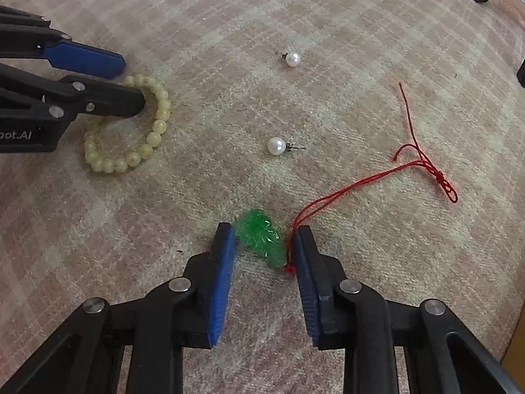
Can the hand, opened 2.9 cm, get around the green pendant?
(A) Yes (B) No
(A) Yes
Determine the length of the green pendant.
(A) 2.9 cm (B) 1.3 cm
(A) 2.9 cm
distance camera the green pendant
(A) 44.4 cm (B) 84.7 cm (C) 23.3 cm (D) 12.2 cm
(D) 12.2 cm
